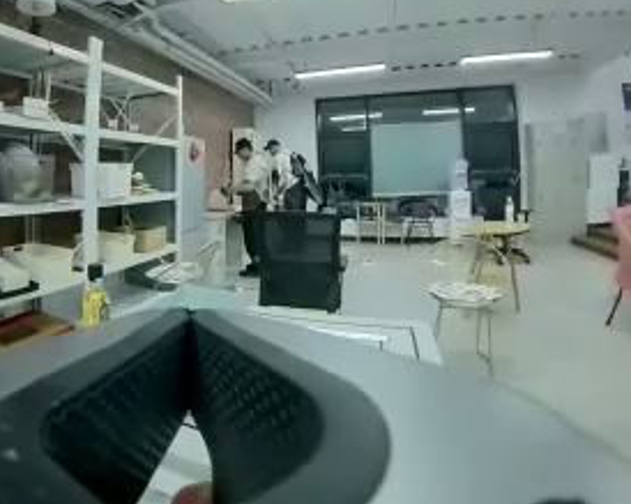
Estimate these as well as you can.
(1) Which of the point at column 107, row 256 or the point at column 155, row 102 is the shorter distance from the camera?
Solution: the point at column 107, row 256
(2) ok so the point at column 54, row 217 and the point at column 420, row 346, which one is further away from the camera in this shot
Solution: the point at column 54, row 217
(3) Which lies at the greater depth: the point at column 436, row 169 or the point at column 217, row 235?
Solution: the point at column 436, row 169
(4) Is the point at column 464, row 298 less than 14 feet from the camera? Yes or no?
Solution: yes
